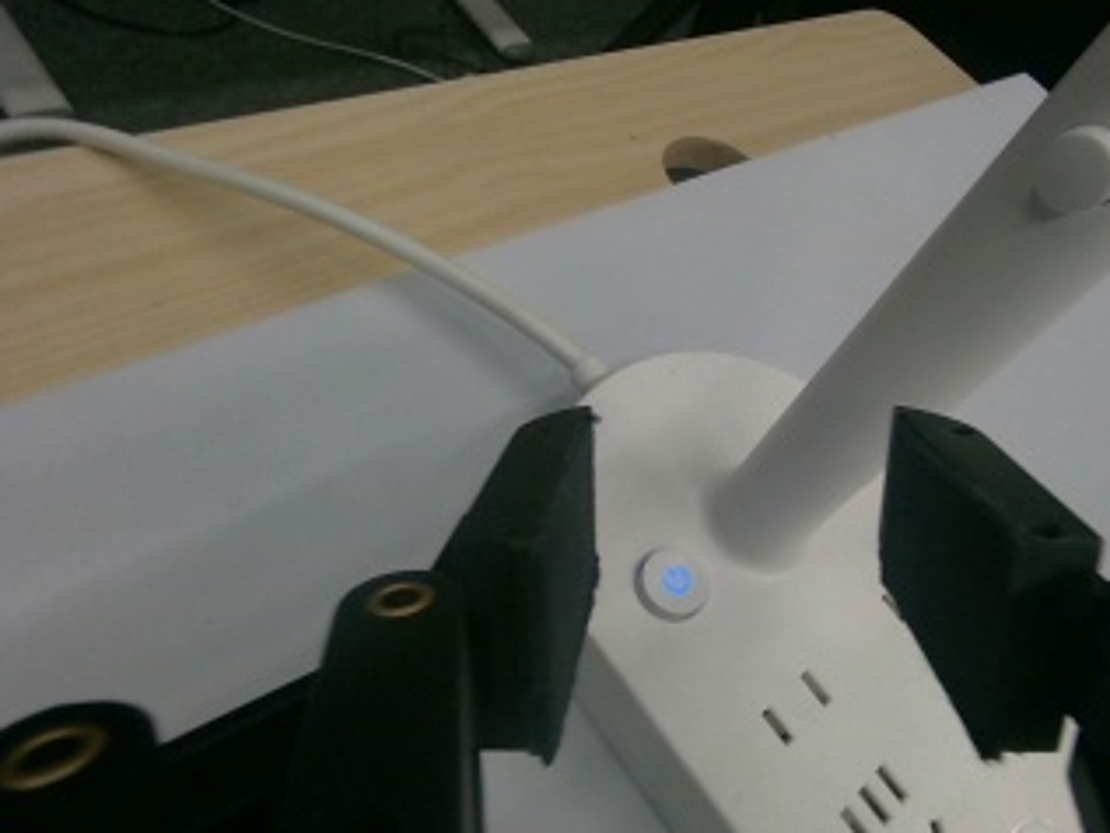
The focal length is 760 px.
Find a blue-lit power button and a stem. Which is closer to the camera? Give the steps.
Blue-lit power button: pixel (677, 582), depth ~ 16.2 cm
Stem: pixel (842, 435), depth ~ 13.5 cm
Comparison: 13.5 < 16.2
Closer: stem
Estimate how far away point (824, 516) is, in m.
0.157
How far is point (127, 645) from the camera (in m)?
0.150
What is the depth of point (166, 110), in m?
1.097
